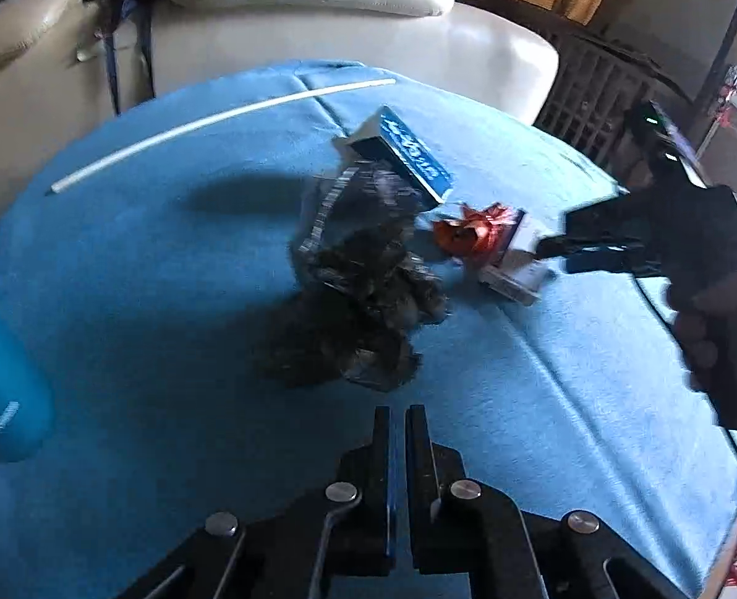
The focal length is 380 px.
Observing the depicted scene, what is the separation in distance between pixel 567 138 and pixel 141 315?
2.204m

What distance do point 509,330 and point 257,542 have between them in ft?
0.743

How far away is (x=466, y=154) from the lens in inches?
17.26

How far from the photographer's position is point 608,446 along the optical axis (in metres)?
0.201

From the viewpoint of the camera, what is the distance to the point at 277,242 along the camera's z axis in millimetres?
271

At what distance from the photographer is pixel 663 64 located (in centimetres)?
145.2

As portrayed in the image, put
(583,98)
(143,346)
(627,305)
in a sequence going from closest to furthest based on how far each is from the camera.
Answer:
(143,346) → (627,305) → (583,98)

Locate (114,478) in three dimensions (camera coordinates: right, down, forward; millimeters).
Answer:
(-131, 87, 145)

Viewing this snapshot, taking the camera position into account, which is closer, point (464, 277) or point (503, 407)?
point (503, 407)

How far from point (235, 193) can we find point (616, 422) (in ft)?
1.146

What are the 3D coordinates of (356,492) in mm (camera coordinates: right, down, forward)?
(-3, 42, 76)

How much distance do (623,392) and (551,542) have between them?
0.763ft

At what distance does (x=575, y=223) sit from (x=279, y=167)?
0.860 feet

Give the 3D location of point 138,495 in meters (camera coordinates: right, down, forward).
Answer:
(-0.115, 0.093, 0.143)

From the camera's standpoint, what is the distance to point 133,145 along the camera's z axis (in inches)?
13.48

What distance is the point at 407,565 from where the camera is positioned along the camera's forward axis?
14.5 centimetres

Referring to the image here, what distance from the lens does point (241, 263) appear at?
25.2 cm

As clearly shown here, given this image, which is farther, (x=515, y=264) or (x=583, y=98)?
(x=583, y=98)

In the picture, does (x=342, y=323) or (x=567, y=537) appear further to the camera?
(x=342, y=323)

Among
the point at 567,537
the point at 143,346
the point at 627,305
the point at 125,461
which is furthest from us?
the point at 627,305

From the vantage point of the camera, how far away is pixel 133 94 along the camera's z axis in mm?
484

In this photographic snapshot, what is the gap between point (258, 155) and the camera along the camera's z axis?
351 mm

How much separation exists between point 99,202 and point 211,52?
0.388 meters
